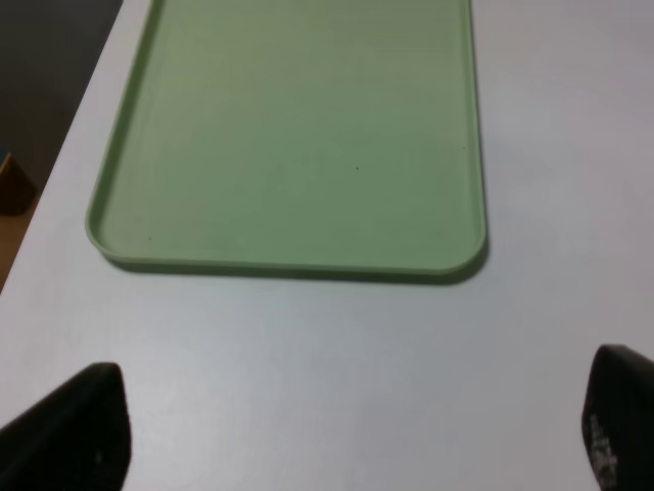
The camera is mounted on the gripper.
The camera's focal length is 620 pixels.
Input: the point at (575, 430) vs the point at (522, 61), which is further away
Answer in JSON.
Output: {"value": "point at (522, 61)"}
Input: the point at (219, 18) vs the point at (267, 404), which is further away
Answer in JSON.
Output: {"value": "point at (219, 18)"}
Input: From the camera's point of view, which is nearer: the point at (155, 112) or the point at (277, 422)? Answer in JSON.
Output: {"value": "point at (277, 422)"}
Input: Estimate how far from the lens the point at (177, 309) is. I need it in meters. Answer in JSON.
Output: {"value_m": 0.38}
